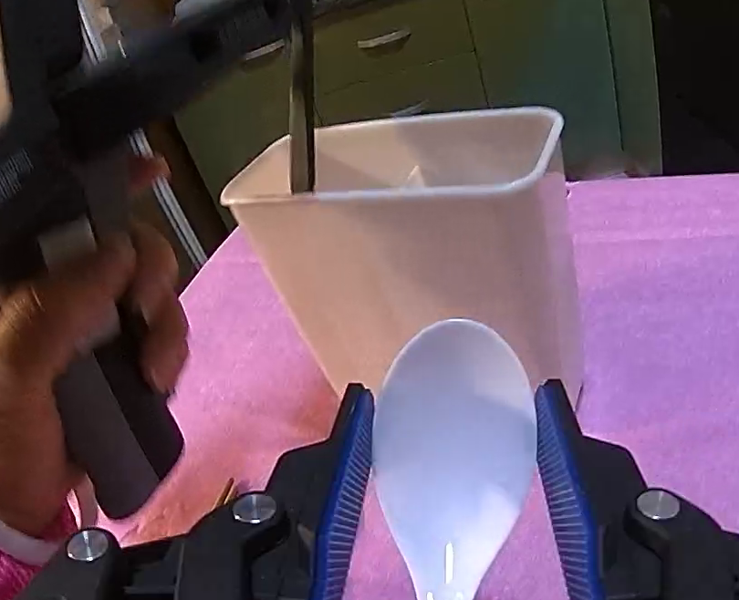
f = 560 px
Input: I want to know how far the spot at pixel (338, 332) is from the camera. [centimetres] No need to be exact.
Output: about 27 centimeters
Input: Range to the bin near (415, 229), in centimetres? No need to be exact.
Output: about 20 centimeters
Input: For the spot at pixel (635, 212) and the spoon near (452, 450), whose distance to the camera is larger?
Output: the spot at pixel (635, 212)
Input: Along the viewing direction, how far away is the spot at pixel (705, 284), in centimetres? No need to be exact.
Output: about 31 centimeters
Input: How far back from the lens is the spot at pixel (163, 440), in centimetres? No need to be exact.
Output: about 18 centimeters
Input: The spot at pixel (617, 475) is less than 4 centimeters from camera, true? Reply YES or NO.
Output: NO
